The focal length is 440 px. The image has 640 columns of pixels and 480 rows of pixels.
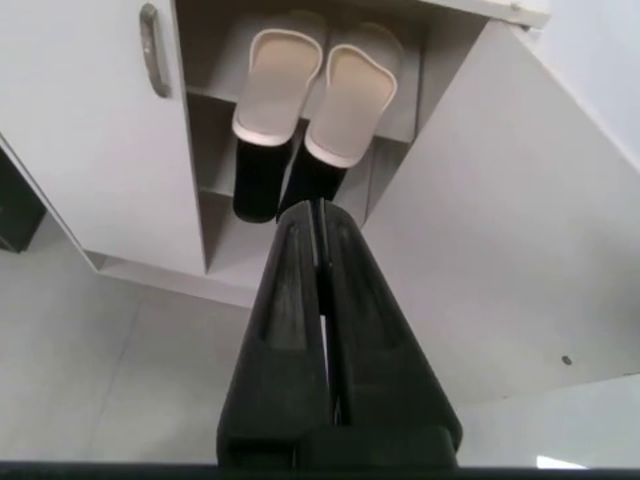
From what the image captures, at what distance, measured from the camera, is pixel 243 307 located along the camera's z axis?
0.953m

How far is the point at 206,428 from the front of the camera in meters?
0.851

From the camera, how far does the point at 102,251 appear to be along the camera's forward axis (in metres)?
0.888

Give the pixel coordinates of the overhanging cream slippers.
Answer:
(275, 67)

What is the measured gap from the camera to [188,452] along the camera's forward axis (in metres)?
0.834

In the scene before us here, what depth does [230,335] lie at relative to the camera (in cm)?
92.9

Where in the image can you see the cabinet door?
[494, 240]

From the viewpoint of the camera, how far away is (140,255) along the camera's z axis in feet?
2.846
